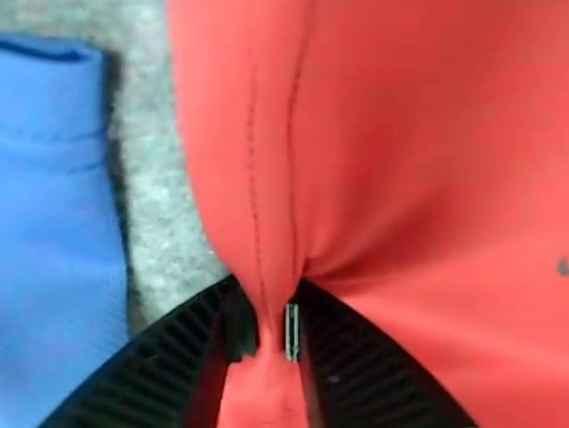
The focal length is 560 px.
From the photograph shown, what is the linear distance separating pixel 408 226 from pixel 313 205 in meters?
0.024

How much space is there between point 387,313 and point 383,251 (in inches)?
0.76

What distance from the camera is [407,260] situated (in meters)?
0.132

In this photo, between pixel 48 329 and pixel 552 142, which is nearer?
pixel 552 142

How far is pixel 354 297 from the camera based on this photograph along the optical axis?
13.5cm

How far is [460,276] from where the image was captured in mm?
136

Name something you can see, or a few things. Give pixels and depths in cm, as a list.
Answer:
- blue shirt (4, 227): 11.7 cm

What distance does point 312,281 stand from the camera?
131mm

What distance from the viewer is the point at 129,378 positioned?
0.094 meters

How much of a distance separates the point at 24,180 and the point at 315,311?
63mm

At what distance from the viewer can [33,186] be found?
11.1 cm

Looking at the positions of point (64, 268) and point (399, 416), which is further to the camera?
point (64, 268)

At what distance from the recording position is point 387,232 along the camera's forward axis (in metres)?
0.125

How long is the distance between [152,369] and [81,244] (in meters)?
0.040

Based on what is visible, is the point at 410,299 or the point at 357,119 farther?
the point at 410,299

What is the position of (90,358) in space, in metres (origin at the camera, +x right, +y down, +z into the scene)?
(-0.049, 0.036, 0.143)

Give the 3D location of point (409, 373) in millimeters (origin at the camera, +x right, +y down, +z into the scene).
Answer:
(21, 26, 93)

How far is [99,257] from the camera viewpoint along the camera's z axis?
4.94 inches
